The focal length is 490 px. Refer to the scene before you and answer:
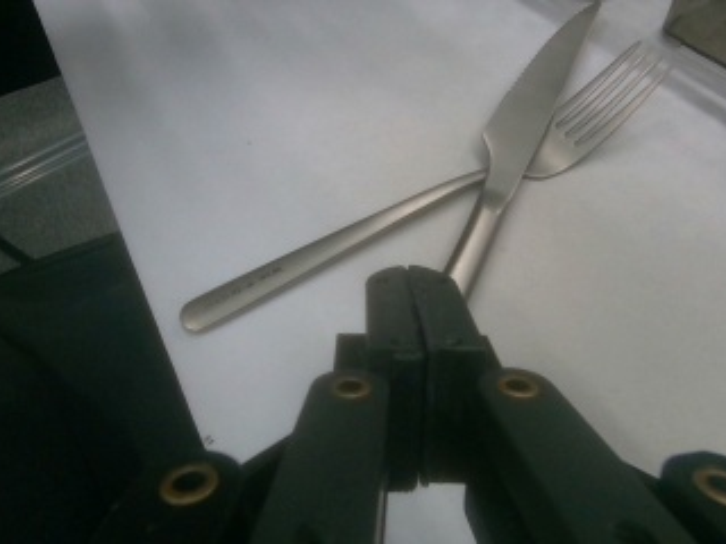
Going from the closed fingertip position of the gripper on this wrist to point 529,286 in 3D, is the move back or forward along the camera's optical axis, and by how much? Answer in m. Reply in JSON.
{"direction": "forward", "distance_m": 0.051}

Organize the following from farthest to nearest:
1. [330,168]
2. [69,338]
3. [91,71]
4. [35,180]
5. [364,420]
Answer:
[35,180]
[91,71]
[69,338]
[330,168]
[364,420]

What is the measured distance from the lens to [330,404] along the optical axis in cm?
6.6

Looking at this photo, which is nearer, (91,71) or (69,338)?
(69,338)

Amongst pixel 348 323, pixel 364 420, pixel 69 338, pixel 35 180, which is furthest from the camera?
pixel 35 180

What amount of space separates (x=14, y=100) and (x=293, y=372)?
1539 millimetres

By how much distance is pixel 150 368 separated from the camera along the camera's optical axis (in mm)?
207

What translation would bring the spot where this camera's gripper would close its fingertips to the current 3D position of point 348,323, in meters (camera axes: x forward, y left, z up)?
(0.052, 0.014, -0.010)

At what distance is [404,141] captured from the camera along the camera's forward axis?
203 mm

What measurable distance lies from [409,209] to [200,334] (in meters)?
0.085

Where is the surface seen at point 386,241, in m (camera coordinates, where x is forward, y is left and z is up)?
(0.178, -0.009, 0.011)

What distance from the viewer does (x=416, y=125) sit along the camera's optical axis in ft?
0.677

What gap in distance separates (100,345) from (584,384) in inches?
7.74

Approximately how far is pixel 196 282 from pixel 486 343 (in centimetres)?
12.9

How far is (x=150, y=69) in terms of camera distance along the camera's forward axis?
0.246 meters

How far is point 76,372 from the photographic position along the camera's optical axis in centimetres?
21.0

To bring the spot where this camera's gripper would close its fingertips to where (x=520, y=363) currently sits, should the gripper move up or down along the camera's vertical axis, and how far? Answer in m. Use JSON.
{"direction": "down", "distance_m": 0.022}

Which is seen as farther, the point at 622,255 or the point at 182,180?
the point at 182,180

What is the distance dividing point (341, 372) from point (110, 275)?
0.742ft

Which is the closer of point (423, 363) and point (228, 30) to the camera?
point (423, 363)

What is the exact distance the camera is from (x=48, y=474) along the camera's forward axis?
0.168 meters

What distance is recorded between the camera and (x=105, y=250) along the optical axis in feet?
0.929

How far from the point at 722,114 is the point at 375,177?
0.453 ft

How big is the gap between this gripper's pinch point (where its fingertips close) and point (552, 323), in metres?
0.068

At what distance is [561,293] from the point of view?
16.1 centimetres

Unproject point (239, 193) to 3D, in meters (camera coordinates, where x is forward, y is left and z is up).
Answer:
(0.198, 0.050, 0.031)

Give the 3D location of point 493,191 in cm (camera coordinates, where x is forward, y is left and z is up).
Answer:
(17.8, -4.7, 2.9)
